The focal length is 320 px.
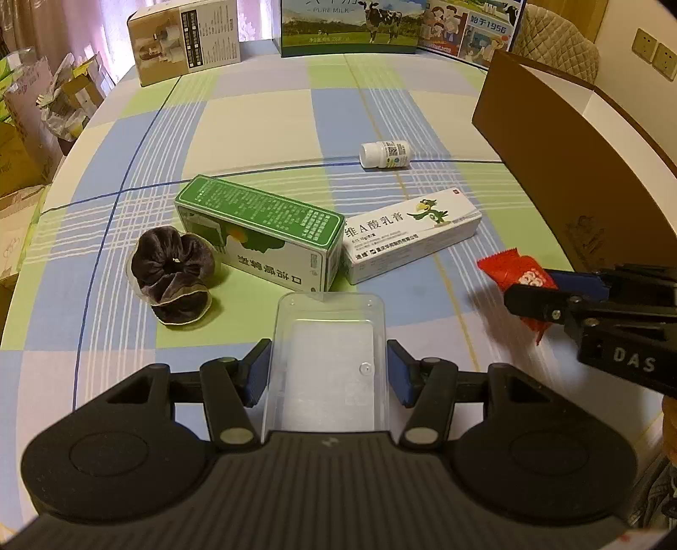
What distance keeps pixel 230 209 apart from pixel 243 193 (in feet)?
0.05

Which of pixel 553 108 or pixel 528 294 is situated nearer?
pixel 528 294

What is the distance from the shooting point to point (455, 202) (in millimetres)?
246

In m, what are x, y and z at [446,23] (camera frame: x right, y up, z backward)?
(0.239, 0.503, -0.467)

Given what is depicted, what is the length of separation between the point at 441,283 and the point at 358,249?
7.4 centimetres

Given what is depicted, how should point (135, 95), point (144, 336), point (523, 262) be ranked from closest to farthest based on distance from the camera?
point (523, 262)
point (144, 336)
point (135, 95)

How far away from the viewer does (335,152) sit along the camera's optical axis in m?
0.31

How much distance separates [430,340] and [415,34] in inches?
22.91

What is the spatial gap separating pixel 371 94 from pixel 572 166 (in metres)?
0.28

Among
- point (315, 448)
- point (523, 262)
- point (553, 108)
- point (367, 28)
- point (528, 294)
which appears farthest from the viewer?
point (367, 28)

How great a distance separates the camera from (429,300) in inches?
8.79

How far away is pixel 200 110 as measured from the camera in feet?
1.16

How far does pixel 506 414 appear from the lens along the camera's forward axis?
0.06 m

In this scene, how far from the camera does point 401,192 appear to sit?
28.6 centimetres

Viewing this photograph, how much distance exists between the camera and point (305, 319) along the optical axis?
0.492 feet

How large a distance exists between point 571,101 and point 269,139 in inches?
18.49

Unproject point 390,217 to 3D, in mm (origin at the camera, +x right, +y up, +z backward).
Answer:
(45, 39, -231)

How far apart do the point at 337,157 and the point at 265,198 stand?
143mm

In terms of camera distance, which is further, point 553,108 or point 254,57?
point 254,57

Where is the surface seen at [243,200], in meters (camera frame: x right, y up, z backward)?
(-0.055, 0.044, -0.192)

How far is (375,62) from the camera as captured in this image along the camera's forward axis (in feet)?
1.52

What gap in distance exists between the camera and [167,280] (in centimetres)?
18.3
